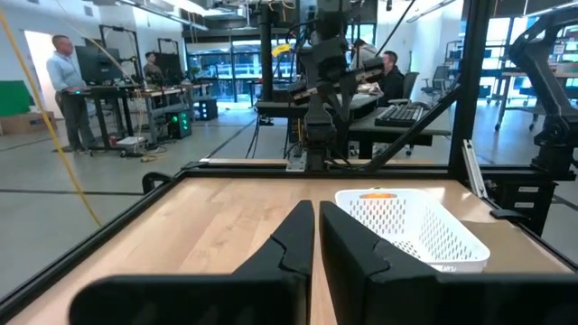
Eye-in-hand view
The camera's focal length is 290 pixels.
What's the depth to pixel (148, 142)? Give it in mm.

roughly 4318 millimetres

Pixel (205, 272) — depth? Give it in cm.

roughly 43.7 centimetres

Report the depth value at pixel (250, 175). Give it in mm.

roughly 821 millimetres

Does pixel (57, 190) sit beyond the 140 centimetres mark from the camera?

yes

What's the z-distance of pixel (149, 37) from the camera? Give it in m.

roughly 5.015 metres

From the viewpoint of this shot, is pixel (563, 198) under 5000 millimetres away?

yes

